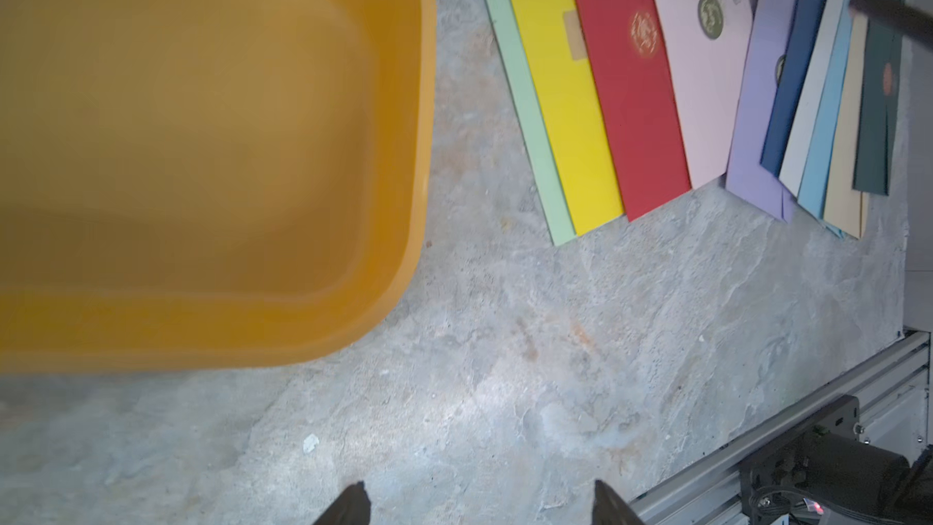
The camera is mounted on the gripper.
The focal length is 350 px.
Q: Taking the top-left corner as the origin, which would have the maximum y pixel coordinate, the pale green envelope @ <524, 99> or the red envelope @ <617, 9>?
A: the pale green envelope
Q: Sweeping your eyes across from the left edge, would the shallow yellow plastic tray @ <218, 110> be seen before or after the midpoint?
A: before
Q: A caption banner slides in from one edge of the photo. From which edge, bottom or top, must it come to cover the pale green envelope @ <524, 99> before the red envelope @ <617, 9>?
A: bottom
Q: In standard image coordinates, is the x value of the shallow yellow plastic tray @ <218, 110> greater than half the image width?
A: no
